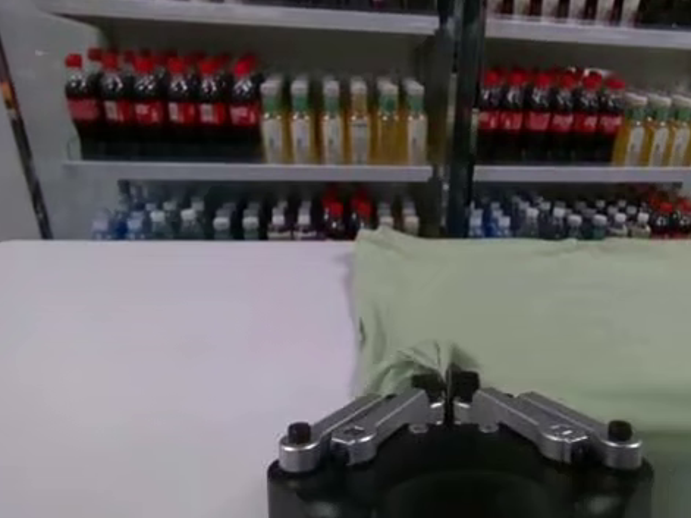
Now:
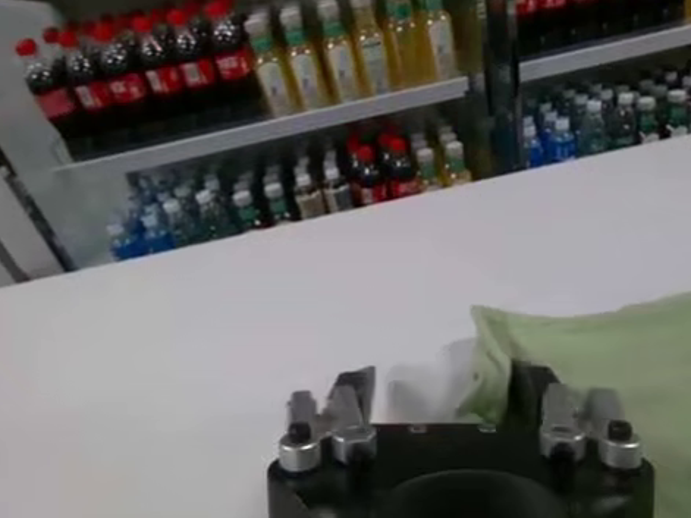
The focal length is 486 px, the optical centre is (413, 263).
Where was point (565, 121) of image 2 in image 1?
[507, 219]
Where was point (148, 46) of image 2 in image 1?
[177, 83]
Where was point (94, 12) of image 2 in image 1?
[136, 46]
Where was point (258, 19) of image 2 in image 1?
[273, 84]
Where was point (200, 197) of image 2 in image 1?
[185, 214]
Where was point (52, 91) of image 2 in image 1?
[84, 99]
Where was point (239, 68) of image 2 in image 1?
[248, 117]
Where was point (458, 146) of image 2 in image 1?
[416, 220]
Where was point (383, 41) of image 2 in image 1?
[370, 124]
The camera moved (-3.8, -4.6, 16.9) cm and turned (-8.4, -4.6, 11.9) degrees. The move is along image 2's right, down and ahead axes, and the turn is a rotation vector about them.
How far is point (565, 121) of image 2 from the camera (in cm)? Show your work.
In image 1: (507, 219)
Lens distortion: small
With the camera's turn undone = (507, 219) rotated by (8.4, 4.6, -11.9) degrees = (532, 121)
Shift in x = 532 - 565 = -33 px
Pixels from centre = 532 - 413 = 119 px
Depth = (focal length * move right - pixels from centre * move ahead) / shift = (486 * (-3.8) - 119 * 16.9) / (-33) = (-1846.8 - 2011.1) / (-33) = -3857.9 / (-33) = 116.9 cm
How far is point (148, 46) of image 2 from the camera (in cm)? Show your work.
In image 1: (177, 83)
Lens distortion: small
With the camera's turn undone = (177, 83) rotated by (8.4, 4.6, -11.9) degrees = (172, 58)
Shift in x = 172 - 148 = 24 px
Pixels from centre = 172 - 413 = -241 px
Depth = (focal length * move right - pixels from centre * move ahead) / shift = (486 * (-3.8) - (-241) * 16.9) / 24 = (-1846.8 - (-4072.9)) / 24 = 2226.1 / 24 = 92.8 cm
